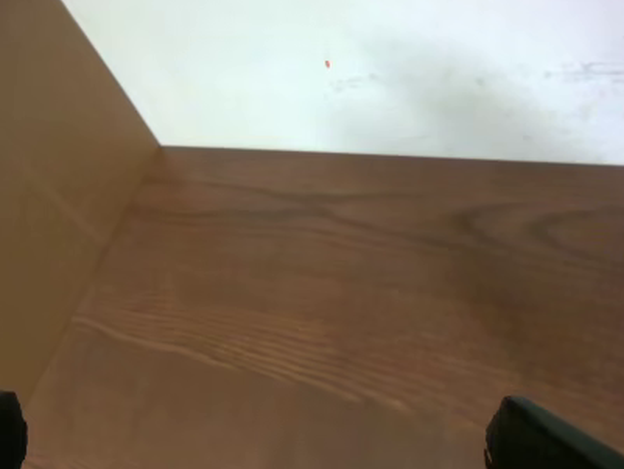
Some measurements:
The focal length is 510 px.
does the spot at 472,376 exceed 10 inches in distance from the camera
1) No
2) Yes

2

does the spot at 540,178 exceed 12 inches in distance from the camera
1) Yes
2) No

1

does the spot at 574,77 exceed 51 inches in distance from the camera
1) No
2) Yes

1

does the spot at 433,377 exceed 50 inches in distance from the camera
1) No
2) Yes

1

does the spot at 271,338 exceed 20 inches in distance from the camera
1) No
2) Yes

2

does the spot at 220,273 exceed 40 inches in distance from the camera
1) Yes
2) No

2

